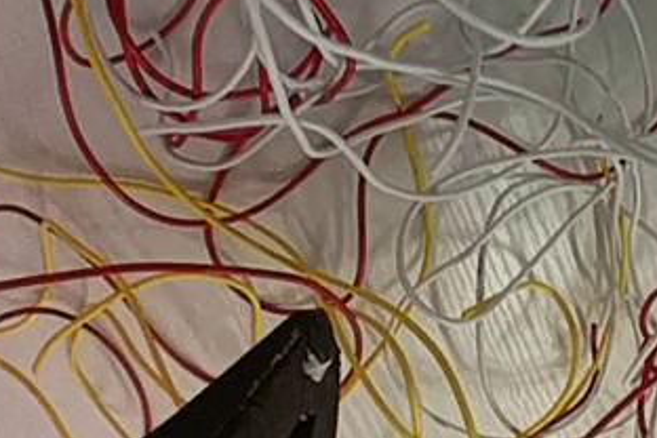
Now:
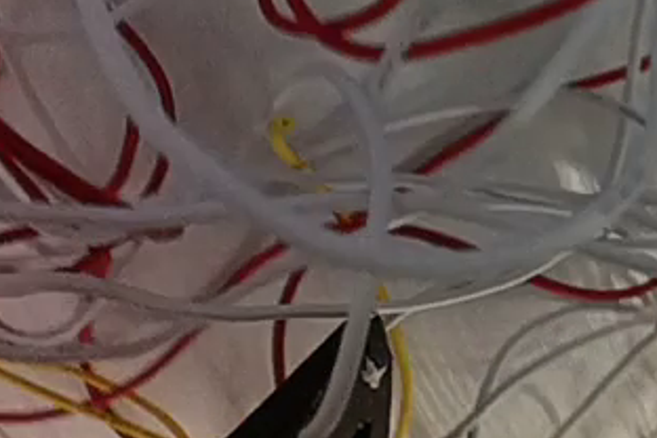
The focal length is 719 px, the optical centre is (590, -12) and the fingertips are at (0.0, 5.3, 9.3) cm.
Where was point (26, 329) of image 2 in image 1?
[199, 160]
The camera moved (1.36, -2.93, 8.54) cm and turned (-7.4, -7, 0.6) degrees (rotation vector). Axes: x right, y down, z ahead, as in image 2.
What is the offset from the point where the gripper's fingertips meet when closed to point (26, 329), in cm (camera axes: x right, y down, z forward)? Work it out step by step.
Match in image 1: (199, 160)
Lens distortion: too large to triangulate
Depth ≈ 9.0 cm
Right of the camera ≈ -10.0 cm
Down from the camera ≈ 6.1 cm
From the fingertips = (right, down, depth) - fingertips = (-10.0, 6.1, 9.0) - (0.0, 5.3, 9.3) = (-10.0, 0.8, -0.3) cm
Would the fingertips close on that exact spot? no
